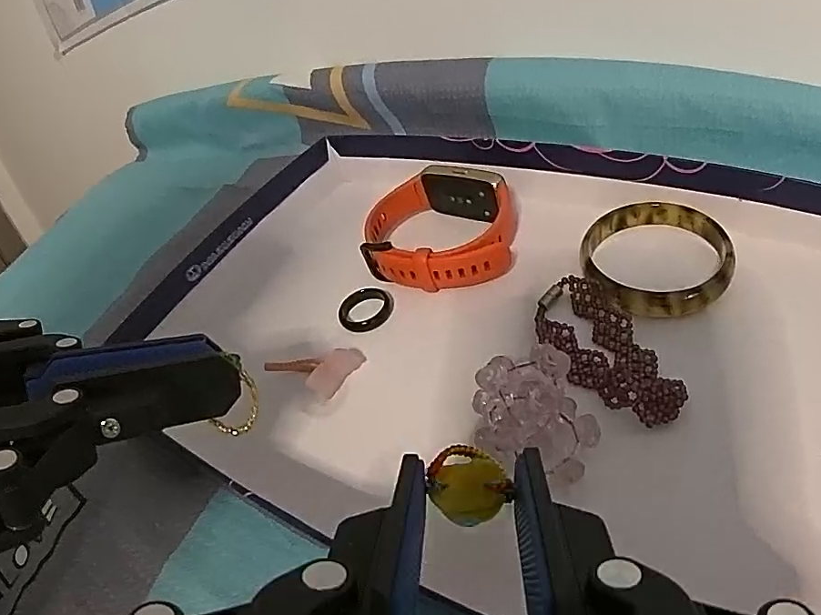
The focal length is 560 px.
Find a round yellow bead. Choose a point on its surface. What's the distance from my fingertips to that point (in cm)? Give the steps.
Where the fingertips would meet: at (470, 487), depth ≈ 12.9 cm
Round yellow bead: at (468, 492), depth ≈ 12.1 cm
Forward = object depth − fingertip depth = 12.1 − 12.9 = -0.8 cm
Right of the fingertips ≈ -0.1 cm
Down from the fingertips ≈ -0.1 cm
Distance = √(forward² + right² + down²) = √((-0.8)² + (-0.1)² + (-0.1)²) = 0.8 cm
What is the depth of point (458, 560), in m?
0.149
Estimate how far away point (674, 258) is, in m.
0.212
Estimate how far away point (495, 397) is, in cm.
18.1
